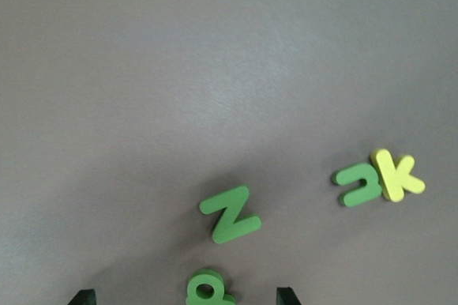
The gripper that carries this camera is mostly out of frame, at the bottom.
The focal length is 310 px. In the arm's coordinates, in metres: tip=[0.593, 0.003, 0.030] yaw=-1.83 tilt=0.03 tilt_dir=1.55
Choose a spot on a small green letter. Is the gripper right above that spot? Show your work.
Small green letter: pixel (215, 300)
Where the gripper would land: (191, 266)
Gap right in the picture ≈ 0.016 m
Gap up in the picture ≈ -0.020 m
Picture right, in the arm's axes = (cos(yaw), sin(yaw)) = (cos(-1.83), sin(-1.83)) = (-0.256, -0.967)
Picture up, in the arm's axes = (-sin(yaw), cos(yaw)) = (0.967, -0.256)
Move = gap right × picture right + gap up × picture up = 0.016 × (-0.256, -0.967) + (-0.020) × (0.967, -0.256) = (-0.023, -0.010) m
Goal = tip + move = (0.593, 0.003) + (-0.023, -0.010) = (0.570, -0.007) m
Distance to move = √((-0.023)² + (-0.010)²) = 0.025 m
Lined up (within 0.02 m)? 0.025 ≥ 0.02, so no
